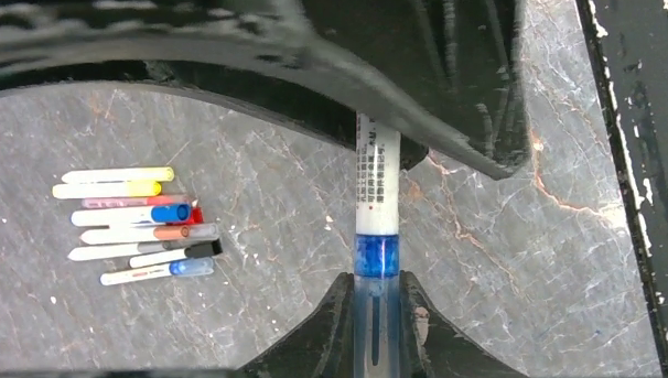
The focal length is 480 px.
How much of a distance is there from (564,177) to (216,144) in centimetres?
27.5

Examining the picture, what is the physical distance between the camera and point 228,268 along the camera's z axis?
0.43 meters

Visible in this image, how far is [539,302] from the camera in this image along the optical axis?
324mm

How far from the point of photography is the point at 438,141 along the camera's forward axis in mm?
105

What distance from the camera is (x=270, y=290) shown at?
0.41m

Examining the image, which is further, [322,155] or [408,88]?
[322,155]

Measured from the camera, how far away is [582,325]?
1.028 feet

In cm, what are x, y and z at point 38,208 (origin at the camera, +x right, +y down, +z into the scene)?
(-29.8, 2.1, 51.2)

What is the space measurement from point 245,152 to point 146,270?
15.5 centimetres

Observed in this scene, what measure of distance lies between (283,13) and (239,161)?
34.7 centimetres

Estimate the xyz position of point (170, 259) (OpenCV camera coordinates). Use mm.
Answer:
(-146, 64, 442)

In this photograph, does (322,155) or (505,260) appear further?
(322,155)

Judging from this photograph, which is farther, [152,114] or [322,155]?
[152,114]

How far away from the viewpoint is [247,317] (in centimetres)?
42.9

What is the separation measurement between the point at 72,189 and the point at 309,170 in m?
0.24

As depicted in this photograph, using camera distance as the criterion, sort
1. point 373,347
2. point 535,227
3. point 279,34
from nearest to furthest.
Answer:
1. point 279,34
2. point 373,347
3. point 535,227

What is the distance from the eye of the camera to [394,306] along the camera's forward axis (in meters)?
0.12

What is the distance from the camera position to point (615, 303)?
30.3 cm

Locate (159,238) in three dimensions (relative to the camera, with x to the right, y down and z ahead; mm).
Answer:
(-151, 44, 431)

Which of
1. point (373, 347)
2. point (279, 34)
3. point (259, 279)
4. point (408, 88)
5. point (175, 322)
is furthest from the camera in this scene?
point (175, 322)

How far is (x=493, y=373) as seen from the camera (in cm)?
7.1

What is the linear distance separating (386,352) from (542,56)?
0.835 ft

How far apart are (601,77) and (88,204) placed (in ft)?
1.48
